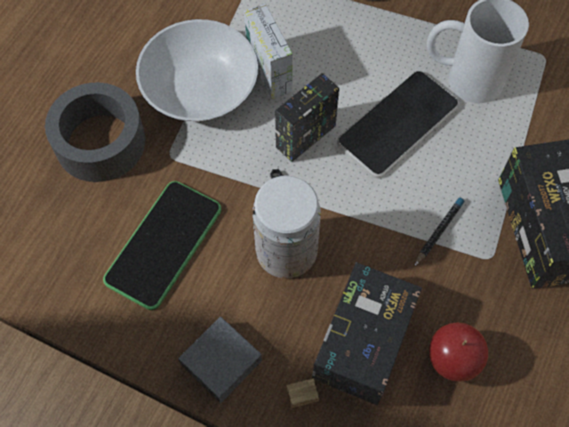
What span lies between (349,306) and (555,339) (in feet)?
0.760

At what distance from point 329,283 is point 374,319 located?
3.71 inches

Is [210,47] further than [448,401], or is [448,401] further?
[210,47]

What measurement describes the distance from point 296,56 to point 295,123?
171 millimetres

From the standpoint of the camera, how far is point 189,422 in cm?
165.4

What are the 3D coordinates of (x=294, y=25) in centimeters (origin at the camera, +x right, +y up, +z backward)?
(1.3, 24.2, -106.2)

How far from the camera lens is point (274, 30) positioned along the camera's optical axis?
37.80 inches

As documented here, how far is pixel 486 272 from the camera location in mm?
916

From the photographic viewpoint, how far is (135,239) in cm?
92.4

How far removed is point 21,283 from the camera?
91.1 centimetres

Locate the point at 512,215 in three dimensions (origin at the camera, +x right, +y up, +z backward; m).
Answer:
(0.258, -0.003, -0.932)

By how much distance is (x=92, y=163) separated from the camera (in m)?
0.924

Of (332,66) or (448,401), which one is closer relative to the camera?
(448,401)

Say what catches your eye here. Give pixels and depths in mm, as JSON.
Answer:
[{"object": "box", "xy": [366, 334], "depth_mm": 825}, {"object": "pen", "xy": [440, 229], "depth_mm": 928}]

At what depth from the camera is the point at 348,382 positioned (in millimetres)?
817

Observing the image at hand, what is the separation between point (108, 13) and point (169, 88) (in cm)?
14.7

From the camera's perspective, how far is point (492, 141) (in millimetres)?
987

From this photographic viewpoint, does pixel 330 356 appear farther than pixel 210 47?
No
